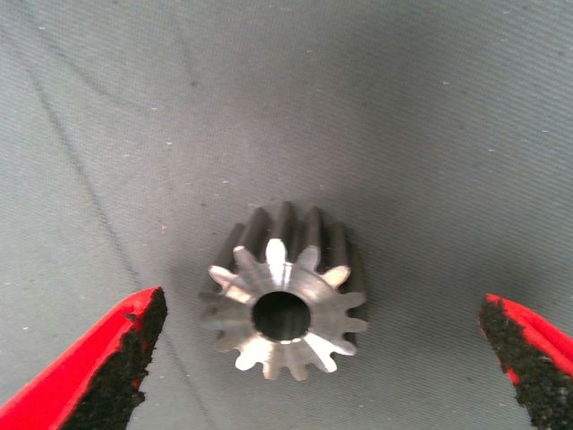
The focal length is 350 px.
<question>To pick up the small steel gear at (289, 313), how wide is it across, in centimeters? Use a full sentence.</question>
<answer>The small steel gear at (289, 313) measures 3.7 centimeters across.</answer>
